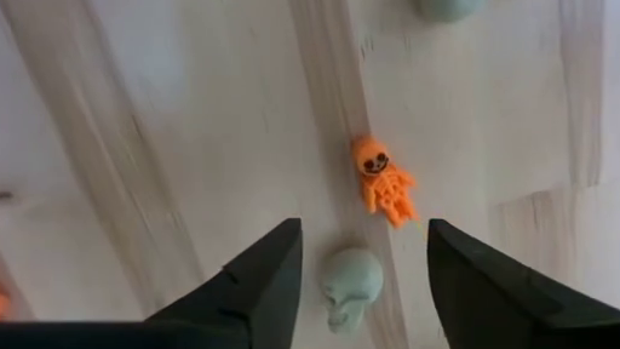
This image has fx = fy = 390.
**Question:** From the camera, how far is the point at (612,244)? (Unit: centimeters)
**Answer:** 17.7cm

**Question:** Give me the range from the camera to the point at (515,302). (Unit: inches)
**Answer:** 2.5in

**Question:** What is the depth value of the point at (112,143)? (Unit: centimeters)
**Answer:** 13.1cm

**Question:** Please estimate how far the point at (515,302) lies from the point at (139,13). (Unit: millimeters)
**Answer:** 125mm

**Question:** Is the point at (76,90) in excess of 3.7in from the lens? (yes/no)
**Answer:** yes

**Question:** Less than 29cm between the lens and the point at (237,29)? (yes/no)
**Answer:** yes

